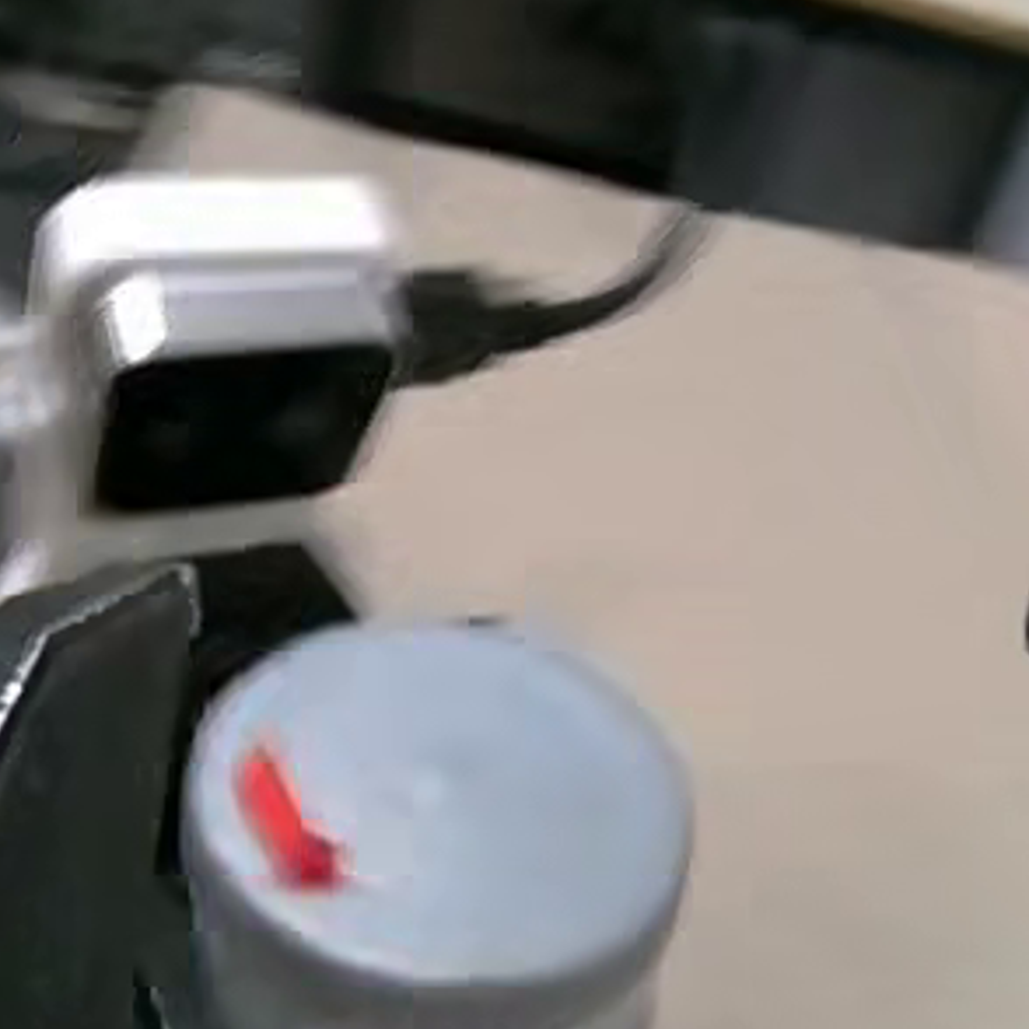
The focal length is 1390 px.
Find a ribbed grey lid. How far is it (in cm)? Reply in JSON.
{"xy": [505, 806], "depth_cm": 13.0}
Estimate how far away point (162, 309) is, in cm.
17.3
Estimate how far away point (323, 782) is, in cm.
12.9
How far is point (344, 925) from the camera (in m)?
0.120
